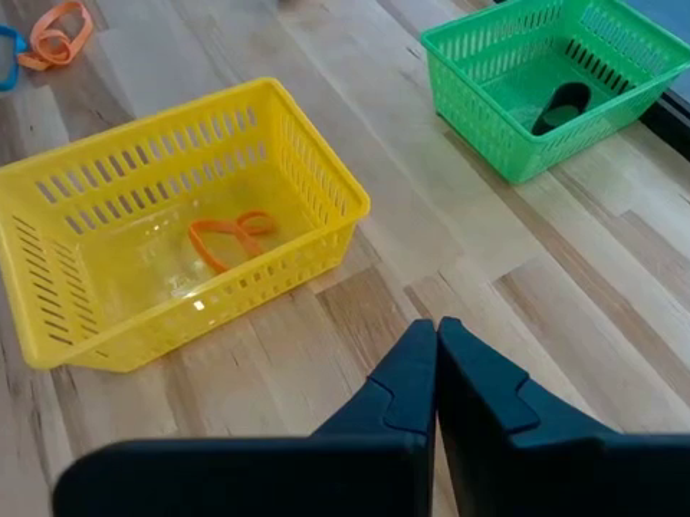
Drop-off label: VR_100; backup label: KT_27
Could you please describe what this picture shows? A dark gripper is seen above a wood-patterned surface with a yellow basket holding an orange band-like item, a green basket holding a black object, and orange and blue loops in the top left corner.
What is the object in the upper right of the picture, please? It is a green plastic basket with slotted sides.
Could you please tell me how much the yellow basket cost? I'm afraid I can't tell its price from the photo.
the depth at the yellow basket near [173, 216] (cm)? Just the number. 27.6
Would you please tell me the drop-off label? The drop-off label is VR_100.
